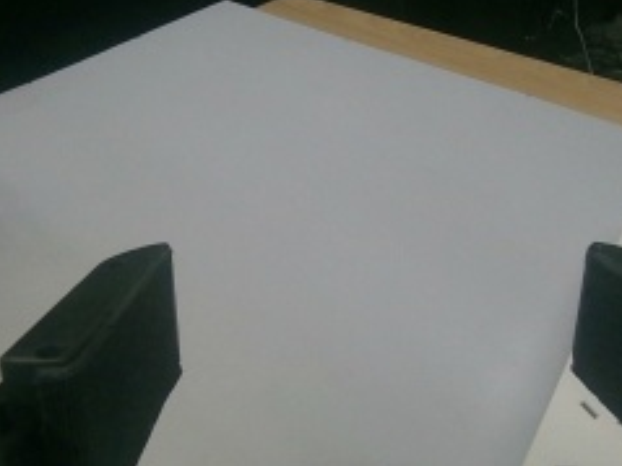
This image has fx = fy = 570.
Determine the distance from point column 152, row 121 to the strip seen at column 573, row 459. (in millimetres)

A straight line from point column 152, row 121 to the strip seen at column 573, row 459 would be 395 millimetres long.

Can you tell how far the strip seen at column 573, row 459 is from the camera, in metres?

The estimated depth of the strip seen at column 573, row 459 from the camera is 0.199 metres.

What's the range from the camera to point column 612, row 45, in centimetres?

From where the picture was taken, point column 612, row 45 is about 173.9 centimetres away.

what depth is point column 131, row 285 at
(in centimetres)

The z-distance from the camera to point column 131, row 285 is 8.1 centimetres.

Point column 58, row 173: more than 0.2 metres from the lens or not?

yep

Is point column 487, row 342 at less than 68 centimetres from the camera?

yep

